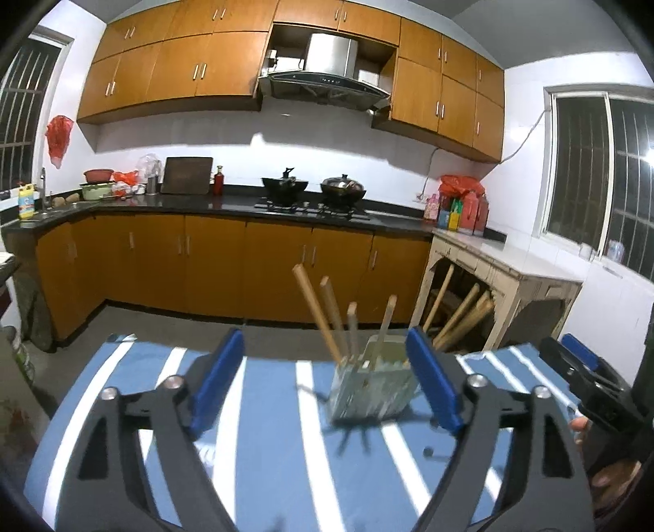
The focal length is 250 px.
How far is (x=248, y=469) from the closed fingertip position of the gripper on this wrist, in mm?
284

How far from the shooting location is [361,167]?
186.3 centimetres

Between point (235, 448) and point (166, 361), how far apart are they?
0.757ft

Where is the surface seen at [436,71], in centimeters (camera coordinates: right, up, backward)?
(82.0, 144.9, -131.1)

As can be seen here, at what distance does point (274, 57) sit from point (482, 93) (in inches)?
66.63

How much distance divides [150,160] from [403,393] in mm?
2158

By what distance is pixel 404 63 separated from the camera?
1274 mm

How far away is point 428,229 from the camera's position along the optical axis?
1601mm

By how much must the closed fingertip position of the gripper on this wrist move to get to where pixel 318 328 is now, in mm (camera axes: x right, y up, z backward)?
(-51, -390, -1559)

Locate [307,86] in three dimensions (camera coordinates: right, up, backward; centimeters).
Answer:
(-12.0, 115.7, -131.5)

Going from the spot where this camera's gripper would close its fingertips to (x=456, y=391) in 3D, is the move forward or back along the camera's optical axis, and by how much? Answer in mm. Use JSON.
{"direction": "back", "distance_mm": 54}

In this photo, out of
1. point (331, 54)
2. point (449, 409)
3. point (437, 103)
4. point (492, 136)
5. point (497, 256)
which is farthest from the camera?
point (492, 136)

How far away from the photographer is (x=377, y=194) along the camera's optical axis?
6.433ft

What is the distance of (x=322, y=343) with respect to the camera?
154.2 cm

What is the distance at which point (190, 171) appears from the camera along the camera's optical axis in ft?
5.288

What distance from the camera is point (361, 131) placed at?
5.796 ft

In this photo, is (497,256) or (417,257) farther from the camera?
(417,257)

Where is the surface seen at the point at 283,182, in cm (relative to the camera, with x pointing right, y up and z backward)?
(-25.7, 50.9, -144.2)

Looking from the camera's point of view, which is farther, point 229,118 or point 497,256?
point 229,118

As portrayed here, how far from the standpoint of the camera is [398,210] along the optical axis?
201.8 cm

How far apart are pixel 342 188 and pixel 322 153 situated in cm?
45.6

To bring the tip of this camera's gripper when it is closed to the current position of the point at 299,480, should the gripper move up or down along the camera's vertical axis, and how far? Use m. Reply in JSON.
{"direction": "down", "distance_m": 0.250}

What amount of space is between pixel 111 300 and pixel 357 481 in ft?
6.621

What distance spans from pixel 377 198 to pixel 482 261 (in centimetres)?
112.4

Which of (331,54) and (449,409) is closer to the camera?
(449,409)

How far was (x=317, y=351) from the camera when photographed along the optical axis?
1.463 meters

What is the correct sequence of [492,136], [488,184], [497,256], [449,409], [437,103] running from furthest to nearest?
[488,184]
[492,136]
[437,103]
[497,256]
[449,409]
